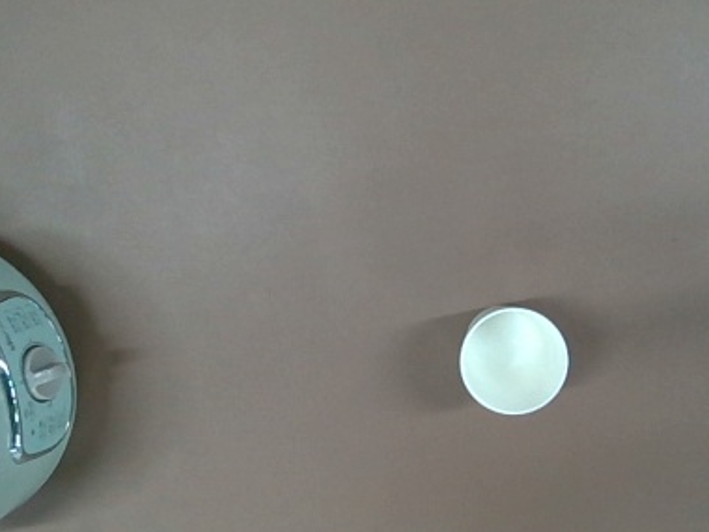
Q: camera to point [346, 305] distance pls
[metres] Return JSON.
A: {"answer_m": 0.592}
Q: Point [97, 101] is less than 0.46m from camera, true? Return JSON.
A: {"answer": false}
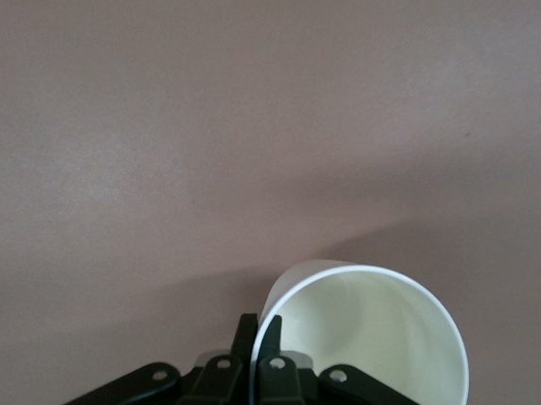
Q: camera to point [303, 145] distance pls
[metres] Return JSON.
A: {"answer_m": 0.253}
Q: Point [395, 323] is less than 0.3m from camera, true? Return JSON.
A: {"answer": true}
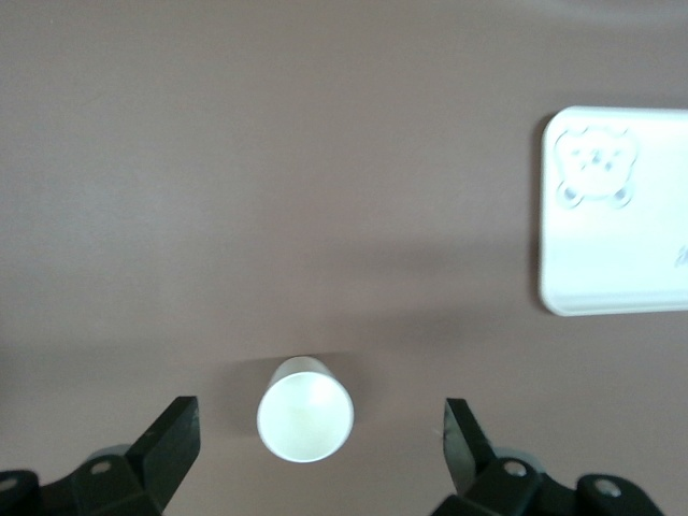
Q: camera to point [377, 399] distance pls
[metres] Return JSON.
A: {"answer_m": 0.438}
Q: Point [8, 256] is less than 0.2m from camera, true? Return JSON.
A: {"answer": false}
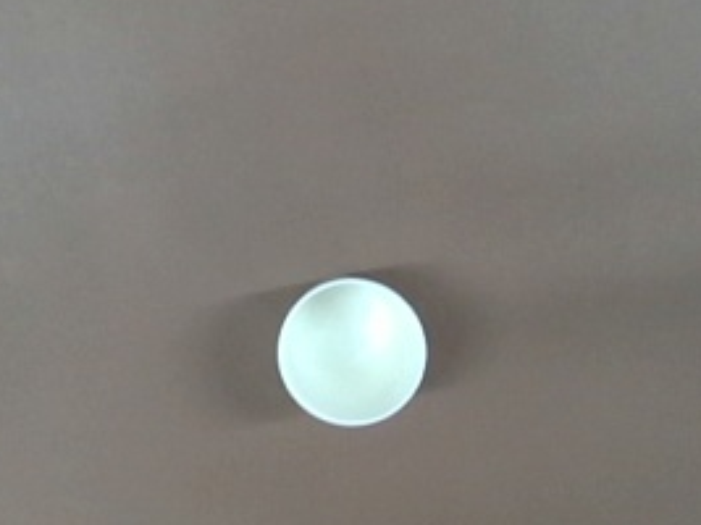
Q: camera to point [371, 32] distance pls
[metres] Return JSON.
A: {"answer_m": 0.589}
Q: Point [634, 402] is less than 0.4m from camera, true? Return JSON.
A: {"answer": false}
